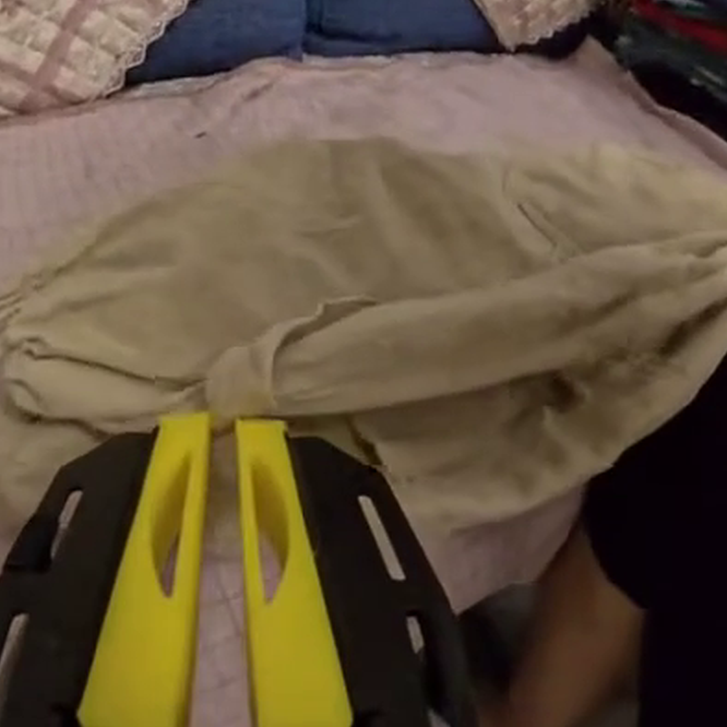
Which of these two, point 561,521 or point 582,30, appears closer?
point 561,521

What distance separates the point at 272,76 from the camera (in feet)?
2.771

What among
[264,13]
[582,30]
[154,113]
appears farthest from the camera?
[582,30]

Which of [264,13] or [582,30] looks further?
[582,30]

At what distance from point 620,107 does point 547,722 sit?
51.65 inches

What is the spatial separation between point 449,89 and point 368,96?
8.12 inches

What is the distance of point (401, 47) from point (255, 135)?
2.105 ft

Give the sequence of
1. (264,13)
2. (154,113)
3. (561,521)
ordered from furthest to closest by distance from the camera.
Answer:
(264,13) > (154,113) > (561,521)

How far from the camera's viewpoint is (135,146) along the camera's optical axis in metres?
0.652

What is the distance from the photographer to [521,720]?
70.5 cm

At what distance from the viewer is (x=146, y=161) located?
0.620 m

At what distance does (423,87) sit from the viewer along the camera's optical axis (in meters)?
0.966

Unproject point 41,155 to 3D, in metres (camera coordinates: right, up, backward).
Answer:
(-0.437, 0.313, -0.613)

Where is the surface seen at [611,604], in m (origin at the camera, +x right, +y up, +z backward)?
(0.284, -0.246, -0.508)

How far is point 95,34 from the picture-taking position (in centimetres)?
68.1

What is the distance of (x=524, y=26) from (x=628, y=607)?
53.27 inches

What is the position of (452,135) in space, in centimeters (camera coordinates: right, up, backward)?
(16.1, 37.4, -83.5)

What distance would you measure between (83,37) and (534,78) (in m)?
0.976

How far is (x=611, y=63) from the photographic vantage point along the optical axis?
1256 millimetres

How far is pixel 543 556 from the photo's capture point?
1.802 feet

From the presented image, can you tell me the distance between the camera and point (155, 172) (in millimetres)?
603

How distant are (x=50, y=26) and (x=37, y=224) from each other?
0.414 metres
